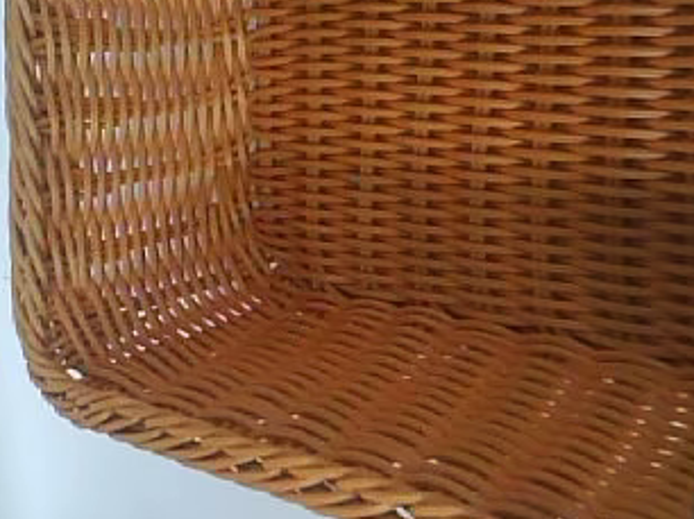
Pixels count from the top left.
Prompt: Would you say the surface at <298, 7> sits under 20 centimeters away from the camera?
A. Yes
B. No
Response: B

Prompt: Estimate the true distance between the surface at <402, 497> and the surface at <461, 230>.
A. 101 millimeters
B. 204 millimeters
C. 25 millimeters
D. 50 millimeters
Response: A

